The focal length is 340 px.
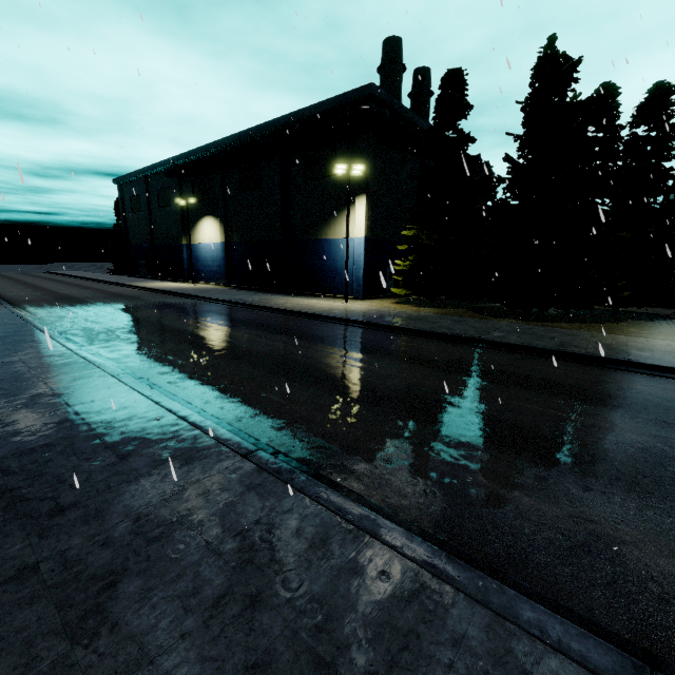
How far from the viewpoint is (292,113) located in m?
29.6

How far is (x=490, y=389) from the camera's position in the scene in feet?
30.1

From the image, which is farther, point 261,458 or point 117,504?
point 261,458

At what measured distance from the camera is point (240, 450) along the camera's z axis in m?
5.50

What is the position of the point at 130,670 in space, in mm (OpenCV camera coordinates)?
(-1580, 2536, 2572)

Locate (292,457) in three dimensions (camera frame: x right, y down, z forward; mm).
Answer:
(-779, 2081, 5867)

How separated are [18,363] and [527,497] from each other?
13167 millimetres

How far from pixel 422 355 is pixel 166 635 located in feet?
35.3

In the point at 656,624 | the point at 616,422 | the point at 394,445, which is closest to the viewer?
the point at 656,624

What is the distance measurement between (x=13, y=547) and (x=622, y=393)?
12.4 metres

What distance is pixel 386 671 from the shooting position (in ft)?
8.51

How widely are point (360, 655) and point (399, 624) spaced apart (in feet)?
1.40

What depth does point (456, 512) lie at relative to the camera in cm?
464

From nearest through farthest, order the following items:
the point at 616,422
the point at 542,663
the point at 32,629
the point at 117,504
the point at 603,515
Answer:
the point at 542,663, the point at 32,629, the point at 117,504, the point at 603,515, the point at 616,422

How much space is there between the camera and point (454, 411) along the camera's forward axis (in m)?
7.73

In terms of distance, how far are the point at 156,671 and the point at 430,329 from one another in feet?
48.8

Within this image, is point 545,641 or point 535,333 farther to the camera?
point 535,333

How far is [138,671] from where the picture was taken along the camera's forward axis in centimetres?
257

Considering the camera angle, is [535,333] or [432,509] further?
[535,333]

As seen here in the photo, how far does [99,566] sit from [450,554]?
3748 millimetres

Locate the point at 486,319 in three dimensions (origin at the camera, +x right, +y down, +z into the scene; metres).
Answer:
(8.95, -1.11, 20.25)

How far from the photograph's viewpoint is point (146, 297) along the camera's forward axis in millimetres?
28641

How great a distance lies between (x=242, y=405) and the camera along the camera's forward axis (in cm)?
791
